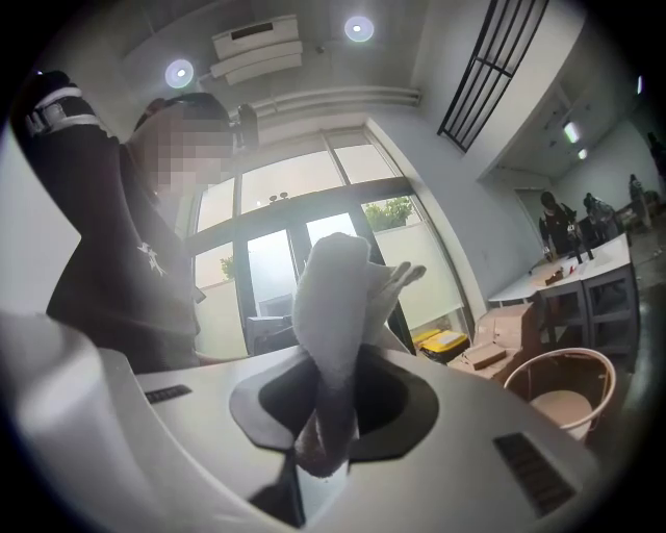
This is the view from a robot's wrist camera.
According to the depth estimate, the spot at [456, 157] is 2.07 metres from the camera.
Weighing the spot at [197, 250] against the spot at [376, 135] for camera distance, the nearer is the spot at [197, 250].
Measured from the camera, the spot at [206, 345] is 1.60 metres away.
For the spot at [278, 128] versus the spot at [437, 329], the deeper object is the spot at [278, 128].
